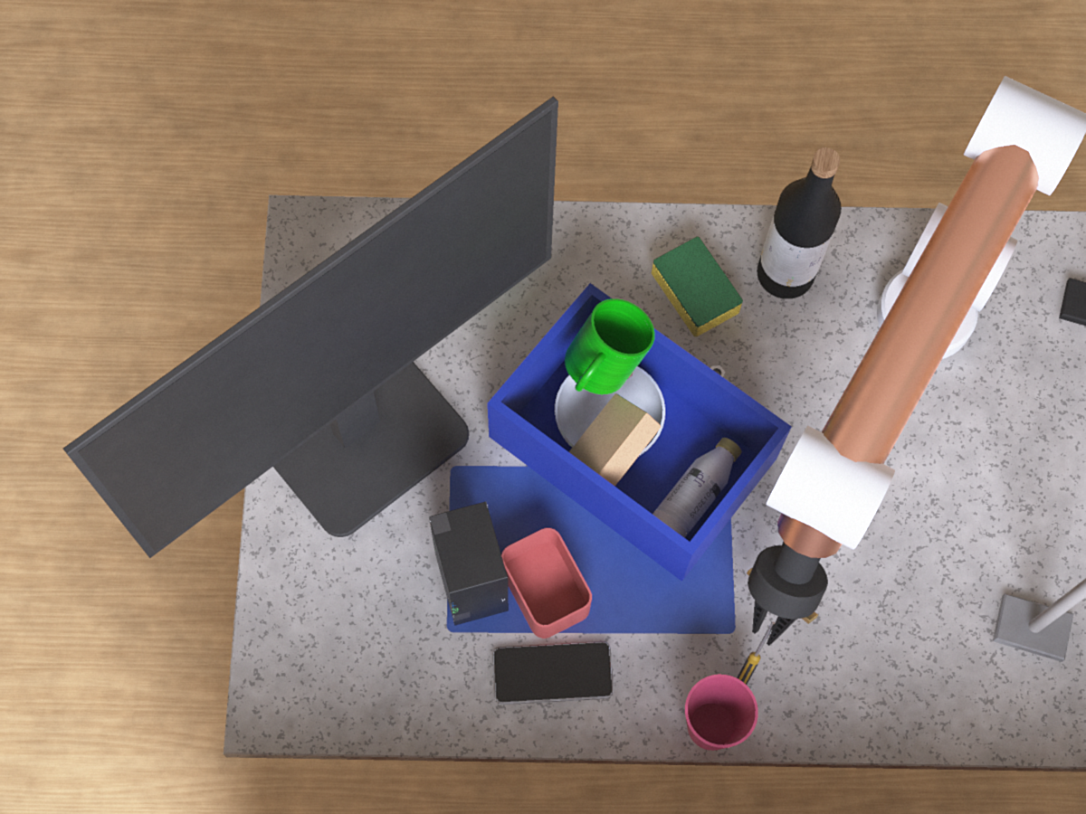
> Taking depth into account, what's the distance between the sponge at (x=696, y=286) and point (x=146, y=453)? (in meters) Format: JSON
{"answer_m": 0.78}
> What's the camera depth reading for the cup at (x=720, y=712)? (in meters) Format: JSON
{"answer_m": 1.93}
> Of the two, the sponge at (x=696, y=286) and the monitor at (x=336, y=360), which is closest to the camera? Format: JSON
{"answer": "monitor"}
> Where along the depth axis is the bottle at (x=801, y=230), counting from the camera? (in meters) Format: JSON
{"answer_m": 1.95}
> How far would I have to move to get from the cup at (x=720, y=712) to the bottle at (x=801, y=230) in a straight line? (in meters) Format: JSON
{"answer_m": 0.58}
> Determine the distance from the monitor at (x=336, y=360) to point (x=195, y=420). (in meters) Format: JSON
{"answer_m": 0.19}
